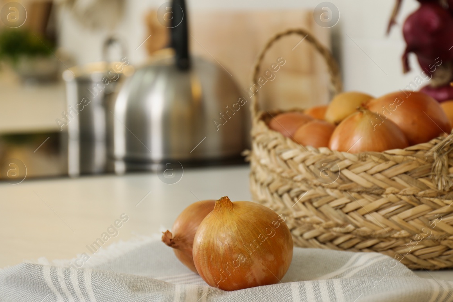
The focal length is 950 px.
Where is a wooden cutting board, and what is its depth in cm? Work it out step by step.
Pixel: (246, 46)
Opposite edges: (146, 13), (327, 76)
Size in pixels = √((327 − 146)² + (76 − 13)²) = 192 px
Physical size ≈ 27.0 cm
Depth = focal length × physical size / size in pixels = 950 × 27.0 / 192 = 133.6 cm
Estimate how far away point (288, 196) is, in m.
0.843
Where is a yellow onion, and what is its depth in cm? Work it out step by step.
Pixel: (241, 246)
Opposite edges: (194, 247), (292, 244)
Size in pixels = √((292 − 194)² + (247 − 244)²) = 98 px
Physical size ≈ 7.5 cm
Depth = focal length × physical size / size in pixels = 950 × 7.5 / 98 = 72.7 cm
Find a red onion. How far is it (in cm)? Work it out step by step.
Pixel: (430, 34)
Opposite edges: (407, 71), (445, 9)
Size in pixels = √((445 − 407)² + (71 − 9)²) = 73 px
Physical size ≈ 7.6 cm
Depth = focal length × physical size / size in pixels = 950 × 7.6 / 73 = 98.9 cm
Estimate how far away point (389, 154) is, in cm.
78.3
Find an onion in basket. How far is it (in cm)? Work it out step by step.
Pixel: (412, 114)
Opposite edges: (370, 100), (450, 130)
Size in pixels = √((450 − 370)² + (130 − 100)²) = 85 px
Physical size ≈ 7.3 cm
Depth = focal length × physical size / size in pixels = 950 × 7.3 / 85 = 81.6 cm
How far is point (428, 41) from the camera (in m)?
0.998
